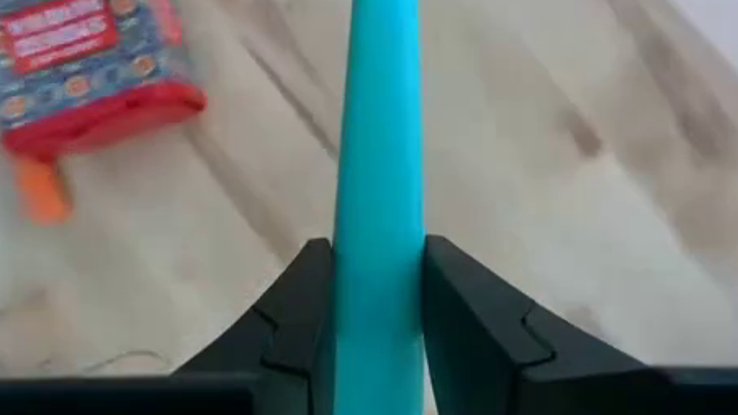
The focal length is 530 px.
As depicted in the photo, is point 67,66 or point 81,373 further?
point 81,373

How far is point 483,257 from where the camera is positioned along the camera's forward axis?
0.218 meters

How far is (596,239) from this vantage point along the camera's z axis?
217mm

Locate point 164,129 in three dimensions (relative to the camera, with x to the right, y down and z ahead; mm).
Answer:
(-84, -32, 213)

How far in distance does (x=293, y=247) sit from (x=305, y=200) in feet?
0.066

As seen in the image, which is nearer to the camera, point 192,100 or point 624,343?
point 192,100

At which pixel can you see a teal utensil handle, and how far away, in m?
(378, 67), 0.106 m

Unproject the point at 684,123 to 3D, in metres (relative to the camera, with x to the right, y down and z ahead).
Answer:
(0.122, -0.033, 0.212)

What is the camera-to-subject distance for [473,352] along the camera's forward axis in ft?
0.266

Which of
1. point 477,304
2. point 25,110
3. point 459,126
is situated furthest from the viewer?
point 459,126

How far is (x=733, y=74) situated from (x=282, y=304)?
21.3 cm

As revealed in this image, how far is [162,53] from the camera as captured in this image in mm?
169

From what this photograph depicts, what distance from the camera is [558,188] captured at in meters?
0.215

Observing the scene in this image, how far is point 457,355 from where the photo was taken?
88 mm

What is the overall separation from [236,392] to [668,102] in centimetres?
22.2

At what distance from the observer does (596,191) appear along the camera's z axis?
215mm

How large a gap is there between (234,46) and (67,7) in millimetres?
62

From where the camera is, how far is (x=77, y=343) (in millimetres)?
223
